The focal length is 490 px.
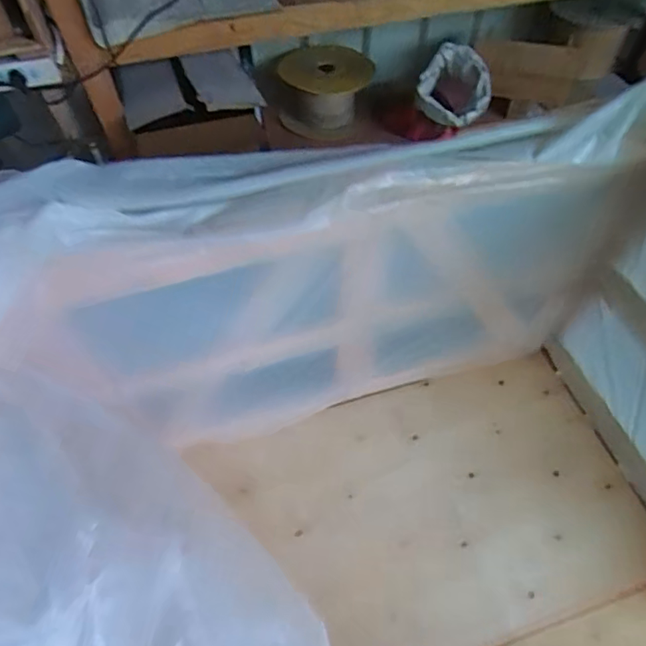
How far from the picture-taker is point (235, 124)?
121.8cm

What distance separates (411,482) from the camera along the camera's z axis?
106.7cm

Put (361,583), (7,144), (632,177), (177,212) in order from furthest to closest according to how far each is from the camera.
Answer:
1. (7,144)
2. (361,583)
3. (632,177)
4. (177,212)

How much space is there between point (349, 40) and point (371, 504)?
1605 mm

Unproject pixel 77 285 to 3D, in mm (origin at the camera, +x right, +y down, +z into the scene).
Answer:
(-291, -44, 584)

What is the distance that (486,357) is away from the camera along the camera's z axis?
1172mm

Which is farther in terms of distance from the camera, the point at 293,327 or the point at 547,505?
the point at 547,505

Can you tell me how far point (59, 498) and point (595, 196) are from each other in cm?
82.0

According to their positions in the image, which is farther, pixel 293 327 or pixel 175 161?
pixel 293 327

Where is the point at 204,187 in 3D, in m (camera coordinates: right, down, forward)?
(-0.153, -0.175, 0.634)

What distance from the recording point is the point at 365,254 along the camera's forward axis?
763 mm

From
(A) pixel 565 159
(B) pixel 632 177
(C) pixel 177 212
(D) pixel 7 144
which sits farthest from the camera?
(D) pixel 7 144

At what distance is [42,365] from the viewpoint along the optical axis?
60.1 centimetres

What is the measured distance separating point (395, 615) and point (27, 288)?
2.805 ft

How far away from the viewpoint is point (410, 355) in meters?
1.07

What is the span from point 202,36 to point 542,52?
1.04 metres

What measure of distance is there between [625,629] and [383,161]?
96.5 centimetres

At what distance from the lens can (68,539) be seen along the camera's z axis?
0.39m

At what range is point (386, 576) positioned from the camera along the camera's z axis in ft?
3.21

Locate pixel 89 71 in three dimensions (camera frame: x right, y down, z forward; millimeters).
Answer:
(-535, -577, 1131)

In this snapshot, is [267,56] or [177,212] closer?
[177,212]

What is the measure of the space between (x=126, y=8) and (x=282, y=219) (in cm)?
102.3

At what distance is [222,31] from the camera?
1191 millimetres
